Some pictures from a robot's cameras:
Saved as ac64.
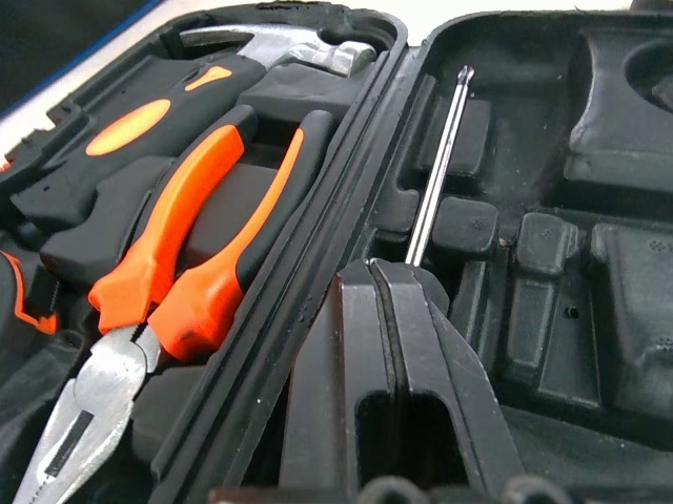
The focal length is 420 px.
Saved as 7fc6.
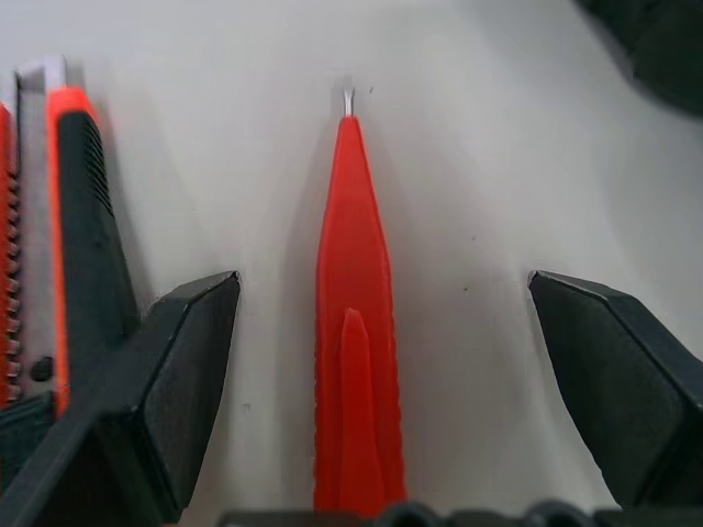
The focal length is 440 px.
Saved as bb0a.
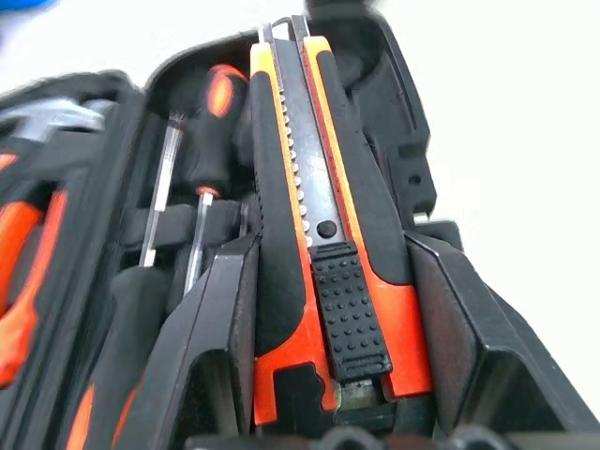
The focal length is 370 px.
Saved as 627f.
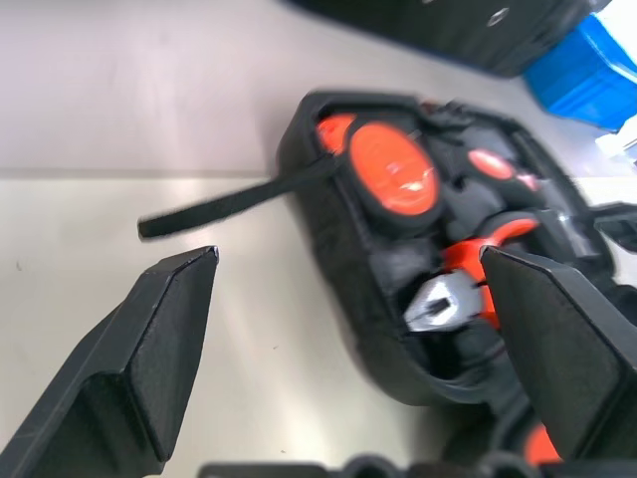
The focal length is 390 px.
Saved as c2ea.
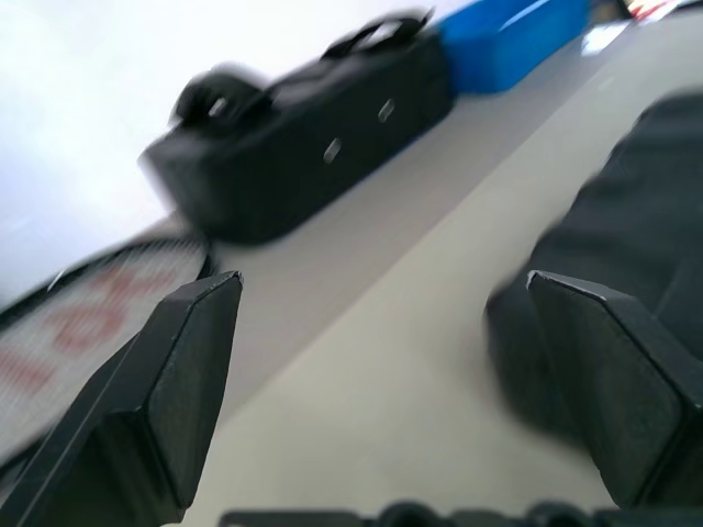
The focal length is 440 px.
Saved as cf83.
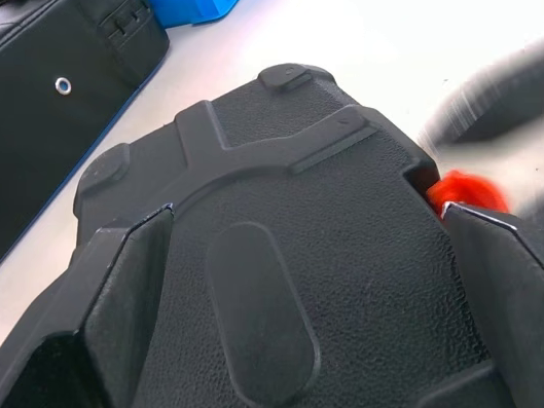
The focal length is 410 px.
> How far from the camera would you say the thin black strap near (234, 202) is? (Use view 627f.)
5.2 in
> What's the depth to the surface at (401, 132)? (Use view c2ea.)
19.3 in
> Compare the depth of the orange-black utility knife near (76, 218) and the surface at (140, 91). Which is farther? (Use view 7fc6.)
the surface at (140, 91)
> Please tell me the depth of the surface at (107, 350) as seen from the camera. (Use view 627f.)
2.4 in
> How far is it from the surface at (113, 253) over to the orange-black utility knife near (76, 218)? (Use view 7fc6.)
0.5 in
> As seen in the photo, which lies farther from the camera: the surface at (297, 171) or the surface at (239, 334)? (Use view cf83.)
the surface at (297, 171)
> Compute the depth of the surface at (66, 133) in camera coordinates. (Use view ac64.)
6.6 in
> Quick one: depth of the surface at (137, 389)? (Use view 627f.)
2.4 in
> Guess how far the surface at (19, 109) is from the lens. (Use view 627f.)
5.1 in
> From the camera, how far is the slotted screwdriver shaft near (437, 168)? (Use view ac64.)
5.4 in
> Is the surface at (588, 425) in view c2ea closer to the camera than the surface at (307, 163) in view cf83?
yep
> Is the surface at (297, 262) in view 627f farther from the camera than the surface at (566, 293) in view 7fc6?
yep
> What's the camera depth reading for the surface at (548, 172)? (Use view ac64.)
5.5 in
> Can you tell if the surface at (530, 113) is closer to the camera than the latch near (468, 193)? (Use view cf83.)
nope
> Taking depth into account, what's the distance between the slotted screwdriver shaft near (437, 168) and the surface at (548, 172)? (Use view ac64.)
1.5 in
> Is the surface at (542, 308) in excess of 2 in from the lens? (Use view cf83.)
yep
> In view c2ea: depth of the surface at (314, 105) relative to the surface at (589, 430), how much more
12.6 in
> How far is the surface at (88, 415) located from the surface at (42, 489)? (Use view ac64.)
0.6 in
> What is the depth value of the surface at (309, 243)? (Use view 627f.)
6.5 in
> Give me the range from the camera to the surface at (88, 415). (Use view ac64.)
3.9 in
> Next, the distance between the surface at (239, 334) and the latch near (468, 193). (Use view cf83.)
2.9 in
